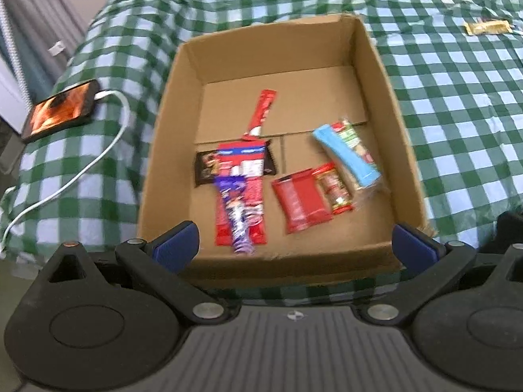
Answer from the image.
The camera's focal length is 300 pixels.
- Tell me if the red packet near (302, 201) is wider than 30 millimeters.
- yes
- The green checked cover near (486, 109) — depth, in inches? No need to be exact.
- 17 inches
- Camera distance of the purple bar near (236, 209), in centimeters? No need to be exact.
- 33 centimeters
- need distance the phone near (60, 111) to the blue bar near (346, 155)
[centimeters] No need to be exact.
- 41 centimeters
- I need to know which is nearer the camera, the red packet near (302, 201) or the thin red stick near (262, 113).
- the red packet
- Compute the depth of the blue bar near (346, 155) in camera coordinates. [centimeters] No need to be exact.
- 36 centimeters
